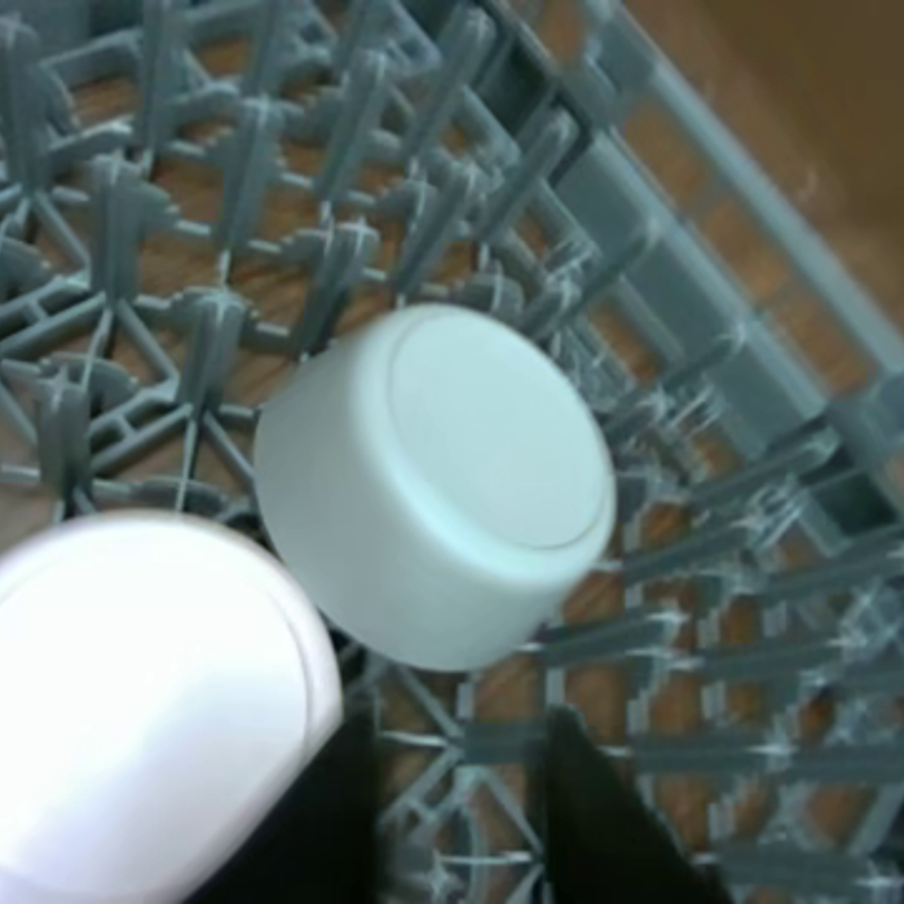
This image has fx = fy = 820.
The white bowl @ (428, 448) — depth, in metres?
About 0.212 metres.
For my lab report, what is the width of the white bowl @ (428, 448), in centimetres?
roughly 9.6 centimetres
